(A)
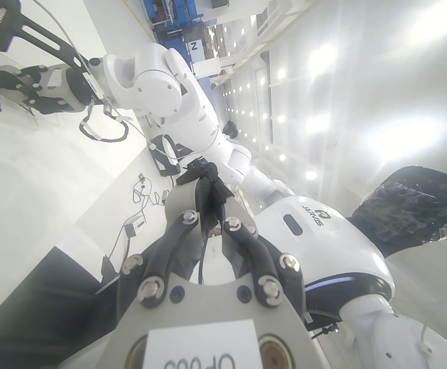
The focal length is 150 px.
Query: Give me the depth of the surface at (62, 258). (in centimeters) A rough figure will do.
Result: about 58 cm
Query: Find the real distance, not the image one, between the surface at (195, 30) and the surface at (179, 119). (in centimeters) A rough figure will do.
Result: about 612 cm
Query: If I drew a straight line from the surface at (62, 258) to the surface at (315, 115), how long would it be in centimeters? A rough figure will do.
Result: about 502 cm
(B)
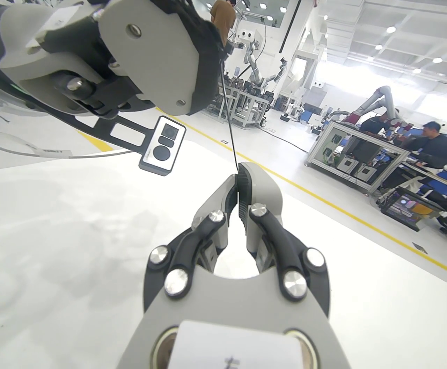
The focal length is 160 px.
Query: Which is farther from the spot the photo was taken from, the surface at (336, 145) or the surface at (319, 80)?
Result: the surface at (319, 80)
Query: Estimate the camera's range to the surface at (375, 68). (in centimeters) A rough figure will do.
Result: about 509 cm
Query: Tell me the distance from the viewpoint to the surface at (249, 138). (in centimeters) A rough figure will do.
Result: about 349 cm
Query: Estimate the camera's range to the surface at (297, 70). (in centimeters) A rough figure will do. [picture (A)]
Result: about 419 cm
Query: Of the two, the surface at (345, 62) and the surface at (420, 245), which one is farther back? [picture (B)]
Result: the surface at (345, 62)
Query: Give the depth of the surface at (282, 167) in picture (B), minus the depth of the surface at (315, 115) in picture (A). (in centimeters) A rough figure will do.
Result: -135 cm
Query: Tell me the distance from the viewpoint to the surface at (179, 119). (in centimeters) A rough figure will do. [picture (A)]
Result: about 30 cm
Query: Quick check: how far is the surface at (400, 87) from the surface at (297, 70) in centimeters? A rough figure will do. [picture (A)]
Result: about 238 cm
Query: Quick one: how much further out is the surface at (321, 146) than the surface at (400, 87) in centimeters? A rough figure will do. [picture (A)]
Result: about 144 cm
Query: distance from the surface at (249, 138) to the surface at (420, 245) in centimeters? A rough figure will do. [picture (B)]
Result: about 302 cm
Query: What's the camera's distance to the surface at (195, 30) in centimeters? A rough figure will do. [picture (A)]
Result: about 457 cm
